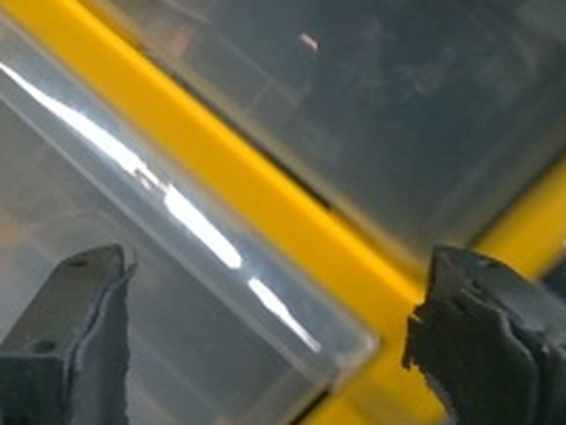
how far away is the spot at 89,213 from the camera in this shot
A rough figure will do.

roughly 145mm

How far away does the spot at 341,32 sit from the point where this was shot? A rough figure will do.

roughly 130mm

what is distance of the spot at 273,208 to the camera
A rough figure will do.

roughly 131mm

